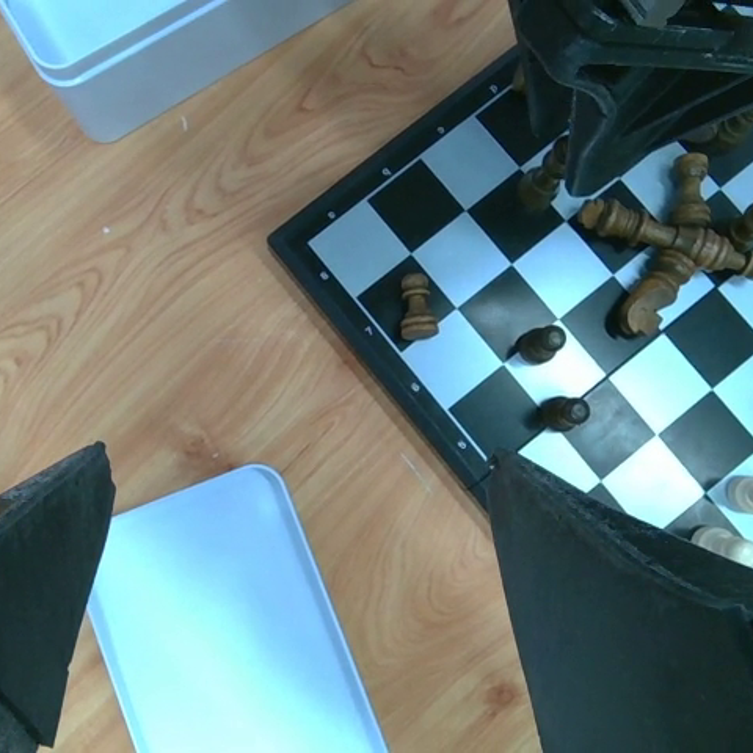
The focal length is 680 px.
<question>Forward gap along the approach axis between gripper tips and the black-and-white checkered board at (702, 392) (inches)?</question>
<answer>3.9 inches.</answer>
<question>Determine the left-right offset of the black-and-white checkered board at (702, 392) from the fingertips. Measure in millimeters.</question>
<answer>Right by 172 millimeters.</answer>
